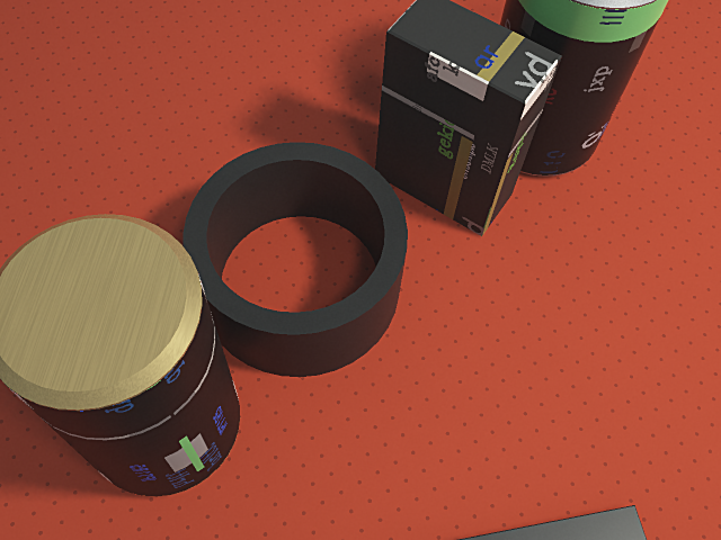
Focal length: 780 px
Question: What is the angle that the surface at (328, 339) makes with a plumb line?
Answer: 0°

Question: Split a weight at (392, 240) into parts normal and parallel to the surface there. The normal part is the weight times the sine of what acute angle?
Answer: 90°

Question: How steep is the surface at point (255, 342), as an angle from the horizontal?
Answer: 90°

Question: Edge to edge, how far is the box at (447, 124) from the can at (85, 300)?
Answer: 13 cm

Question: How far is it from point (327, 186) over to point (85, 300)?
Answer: 16 cm

